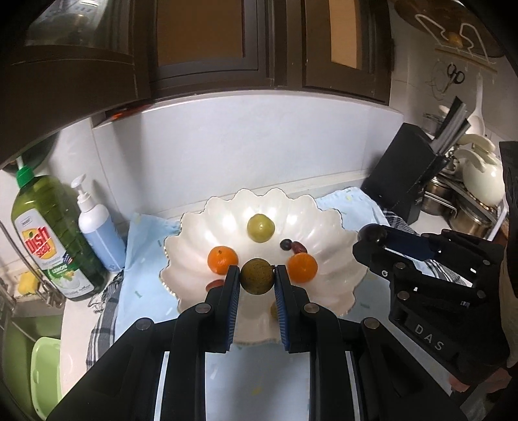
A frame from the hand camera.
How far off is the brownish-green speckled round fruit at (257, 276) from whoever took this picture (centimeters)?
11.2cm.

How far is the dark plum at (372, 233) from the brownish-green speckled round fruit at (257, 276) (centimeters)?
9.8cm.

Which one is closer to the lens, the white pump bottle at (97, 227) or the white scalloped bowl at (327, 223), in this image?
The white pump bottle.

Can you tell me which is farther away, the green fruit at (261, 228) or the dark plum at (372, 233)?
The green fruit.

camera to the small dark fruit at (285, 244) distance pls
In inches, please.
13.1in.

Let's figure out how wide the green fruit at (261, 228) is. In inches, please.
1.9in.

